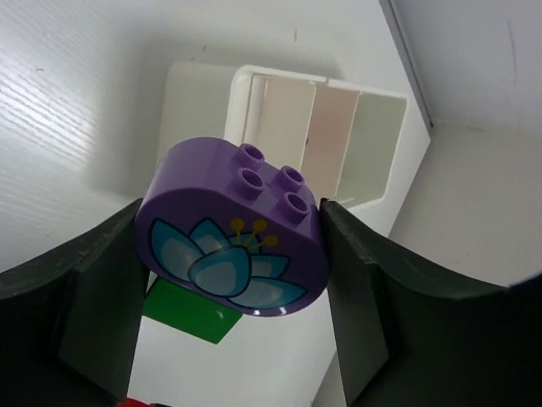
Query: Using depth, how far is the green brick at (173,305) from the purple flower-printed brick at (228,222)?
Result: Close to 0.041 m.
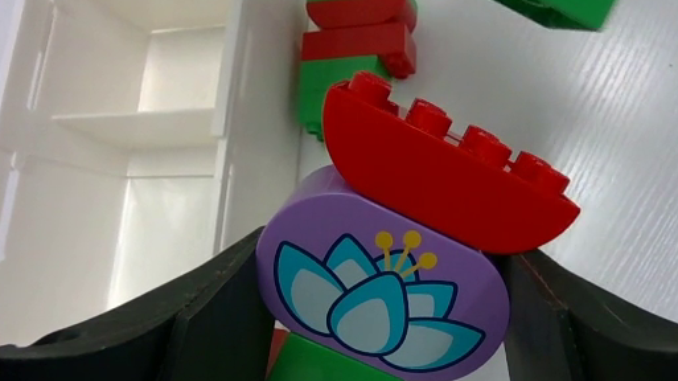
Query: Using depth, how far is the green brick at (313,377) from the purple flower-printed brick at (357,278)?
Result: Close to 0.031 m.
